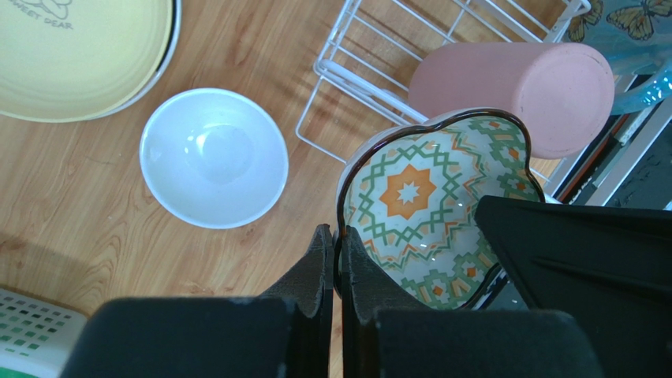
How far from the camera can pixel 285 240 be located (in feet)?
1.208

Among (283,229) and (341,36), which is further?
(283,229)

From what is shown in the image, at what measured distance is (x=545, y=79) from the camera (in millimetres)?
173

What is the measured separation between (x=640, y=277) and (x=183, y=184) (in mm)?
311

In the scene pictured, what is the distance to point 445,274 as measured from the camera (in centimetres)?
17.0

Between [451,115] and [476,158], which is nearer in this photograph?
[451,115]

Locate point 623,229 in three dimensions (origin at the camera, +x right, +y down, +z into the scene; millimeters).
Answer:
(99, 13, 118)

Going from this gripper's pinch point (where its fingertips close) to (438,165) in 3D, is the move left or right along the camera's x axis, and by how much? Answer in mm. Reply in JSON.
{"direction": "right", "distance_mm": 48}

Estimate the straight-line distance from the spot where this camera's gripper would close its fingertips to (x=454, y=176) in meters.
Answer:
0.064

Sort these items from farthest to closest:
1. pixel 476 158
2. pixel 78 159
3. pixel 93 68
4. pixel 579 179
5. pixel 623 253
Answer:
1. pixel 579 179
2. pixel 78 159
3. pixel 93 68
4. pixel 476 158
5. pixel 623 253

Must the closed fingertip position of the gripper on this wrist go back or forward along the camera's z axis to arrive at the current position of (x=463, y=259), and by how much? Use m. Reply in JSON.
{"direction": "forward", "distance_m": 0.020}

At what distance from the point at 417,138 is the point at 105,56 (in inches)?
10.96

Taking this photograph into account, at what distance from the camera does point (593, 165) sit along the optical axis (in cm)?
39.9

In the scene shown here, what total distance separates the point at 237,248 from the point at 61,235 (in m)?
0.169

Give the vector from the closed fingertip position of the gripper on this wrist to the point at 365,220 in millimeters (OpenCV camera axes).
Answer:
(13, -5, 13)

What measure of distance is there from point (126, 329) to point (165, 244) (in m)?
0.359

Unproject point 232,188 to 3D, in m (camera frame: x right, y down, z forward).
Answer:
(-0.103, -0.003, 0.321)

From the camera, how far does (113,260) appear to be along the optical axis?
347 millimetres

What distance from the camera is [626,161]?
0.911 ft

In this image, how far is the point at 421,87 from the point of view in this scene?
0.887ft

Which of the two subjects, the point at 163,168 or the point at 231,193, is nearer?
the point at 163,168

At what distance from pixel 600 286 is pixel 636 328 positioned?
0.015 meters

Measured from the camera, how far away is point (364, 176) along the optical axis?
0.153m

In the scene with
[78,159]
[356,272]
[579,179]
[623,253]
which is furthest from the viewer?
[579,179]

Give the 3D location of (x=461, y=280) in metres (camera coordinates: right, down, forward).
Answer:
(0.059, 0.044, 0.167)

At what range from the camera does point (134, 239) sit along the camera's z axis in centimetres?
34.4

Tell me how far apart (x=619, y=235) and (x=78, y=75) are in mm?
375
